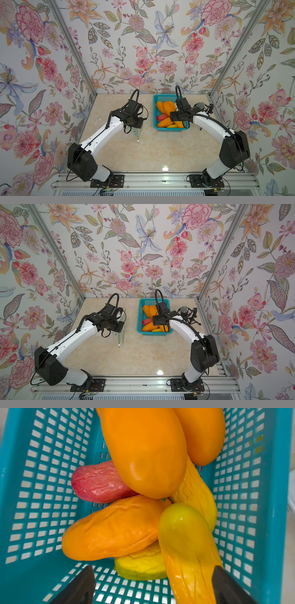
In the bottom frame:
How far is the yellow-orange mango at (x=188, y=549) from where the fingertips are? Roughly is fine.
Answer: 42 millimetres
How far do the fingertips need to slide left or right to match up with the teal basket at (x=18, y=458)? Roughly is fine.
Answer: left 135 millimetres
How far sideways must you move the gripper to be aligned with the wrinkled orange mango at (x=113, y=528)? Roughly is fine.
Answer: left 46 millimetres
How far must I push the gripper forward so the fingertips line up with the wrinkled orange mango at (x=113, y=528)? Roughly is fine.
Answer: 61 millimetres
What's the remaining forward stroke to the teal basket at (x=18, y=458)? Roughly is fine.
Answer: 78 millimetres
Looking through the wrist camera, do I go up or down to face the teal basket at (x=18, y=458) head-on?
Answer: up
